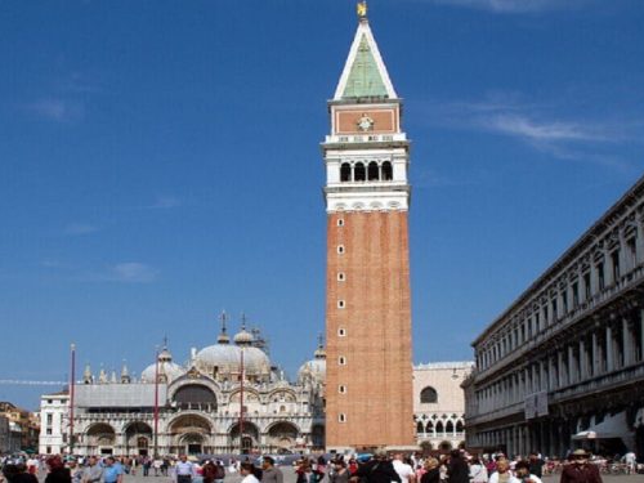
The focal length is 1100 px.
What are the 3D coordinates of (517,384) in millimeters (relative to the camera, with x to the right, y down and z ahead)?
(12205, 8944, 68823)

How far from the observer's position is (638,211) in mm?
41540

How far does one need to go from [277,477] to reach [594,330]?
30.5 metres

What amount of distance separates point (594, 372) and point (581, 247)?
598 cm

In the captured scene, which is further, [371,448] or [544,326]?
[371,448]

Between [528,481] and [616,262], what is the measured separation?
31799 millimetres

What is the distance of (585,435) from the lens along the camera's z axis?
40558 mm

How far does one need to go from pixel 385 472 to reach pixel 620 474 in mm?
24952

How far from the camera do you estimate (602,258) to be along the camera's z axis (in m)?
47.0

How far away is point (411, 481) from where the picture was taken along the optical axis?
22.0 metres

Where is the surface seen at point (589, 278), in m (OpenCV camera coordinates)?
(12.14, 1.70, 49.98)

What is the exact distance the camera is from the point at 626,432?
4254 centimetres

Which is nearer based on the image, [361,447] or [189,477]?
[189,477]

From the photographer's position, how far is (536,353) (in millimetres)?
61071

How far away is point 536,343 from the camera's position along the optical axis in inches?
2366

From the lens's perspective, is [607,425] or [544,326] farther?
[544,326]

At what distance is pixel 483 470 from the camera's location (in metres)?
22.5

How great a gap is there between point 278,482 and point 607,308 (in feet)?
92.2

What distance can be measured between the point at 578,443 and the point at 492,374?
3055cm

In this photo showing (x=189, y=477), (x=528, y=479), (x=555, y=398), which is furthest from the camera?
(x=555, y=398)

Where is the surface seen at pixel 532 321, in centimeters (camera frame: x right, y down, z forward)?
(1227, 466, 6414)

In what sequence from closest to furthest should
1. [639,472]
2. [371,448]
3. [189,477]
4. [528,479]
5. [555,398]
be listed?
[528,479], [189,477], [639,472], [555,398], [371,448]

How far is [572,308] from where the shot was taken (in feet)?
174
